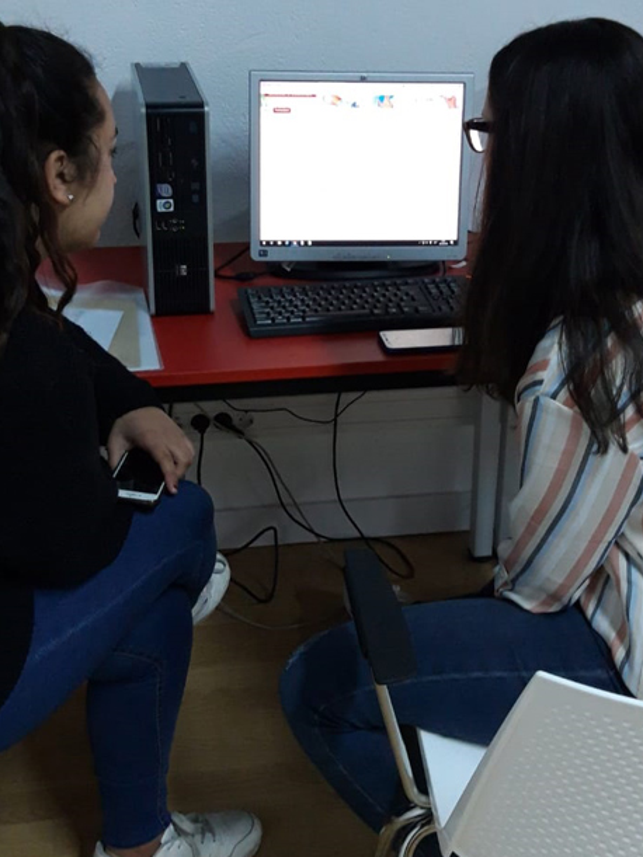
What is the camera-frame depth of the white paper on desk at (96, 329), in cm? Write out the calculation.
Edges: (63, 313), (123, 313)
Physical span across the view: about 9.9 cm
Span in the image = 123 - 63 = 60 px
Focal length: about 1050 px
Distance = focal length * physical span / span in the image = 1050 * 9.9 / 60 = 173.2 cm
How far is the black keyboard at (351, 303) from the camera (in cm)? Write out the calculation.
Edges: (239, 313), (463, 300)
Physical span across the view: about 37.5 cm
Span in the image = sqrt((463 - 239)^2 + (313 - 300)^2) = 224 px
Distance = focal length * physical span / span in the image = 1050 * 37.5 / 224 = 175.8 cm
